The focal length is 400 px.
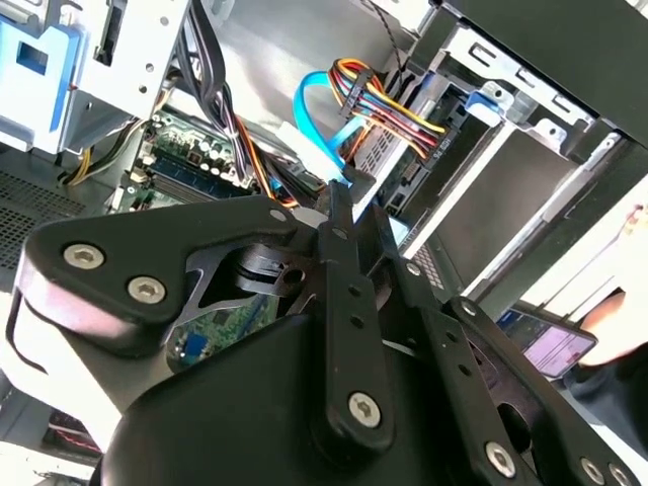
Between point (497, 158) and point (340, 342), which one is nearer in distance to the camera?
point (340, 342)

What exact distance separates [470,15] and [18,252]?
0.299m

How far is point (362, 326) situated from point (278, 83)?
29.3 cm

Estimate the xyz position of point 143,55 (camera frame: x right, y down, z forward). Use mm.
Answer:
(-76, -79, 168)

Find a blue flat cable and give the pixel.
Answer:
[308, 124]

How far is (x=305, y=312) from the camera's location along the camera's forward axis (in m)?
0.097

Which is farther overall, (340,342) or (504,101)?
(504,101)

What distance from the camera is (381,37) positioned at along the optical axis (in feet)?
1.028

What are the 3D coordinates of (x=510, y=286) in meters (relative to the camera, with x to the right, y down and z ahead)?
(0.106, 0.026, 0.225)

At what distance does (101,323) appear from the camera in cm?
6.5

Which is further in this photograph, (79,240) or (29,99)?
(29,99)

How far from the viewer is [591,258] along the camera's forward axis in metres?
0.435

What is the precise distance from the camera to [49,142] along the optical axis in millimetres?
188

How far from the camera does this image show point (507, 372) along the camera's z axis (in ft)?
0.330

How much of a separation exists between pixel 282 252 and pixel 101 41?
13.1 cm

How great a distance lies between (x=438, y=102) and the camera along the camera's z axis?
20.2 cm

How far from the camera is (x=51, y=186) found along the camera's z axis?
33.1cm

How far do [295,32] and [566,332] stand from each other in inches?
17.74
